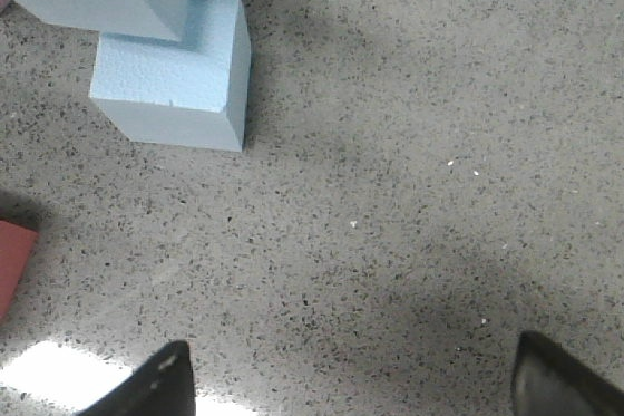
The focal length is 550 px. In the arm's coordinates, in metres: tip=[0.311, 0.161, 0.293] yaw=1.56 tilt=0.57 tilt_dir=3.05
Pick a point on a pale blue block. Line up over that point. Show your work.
Pale blue block: pixel (127, 3)
Spot straight below the gripper: (347, 357)
Error right in the image ~ -0.075 m
Error up in the image ~ 0.121 m
Image right, in the arm's axes = (cos(yaw), sin(yaw)) = (cos(1.56), sin(1.56)) = (0.011, 1.000)
Image up, in the arm's axes = (-sin(yaw), cos(yaw)) = (-1.000, 0.011)
Move = error right * image right + error up * image up = -0.075 * (0.011, 1.000) + 0.121 * (-1.000, 0.011) = (-0.122, -0.074) m
Goal = tip + move = (0.311, 0.161) + (-0.122, -0.074) = (0.189, 0.087) m
Length of the move = sqrt((-0.122)**2 + (-0.074)**2) = 0.143 m
Lined up to begin with (within 0.02 m)? 0.143 >= 0.02, so no
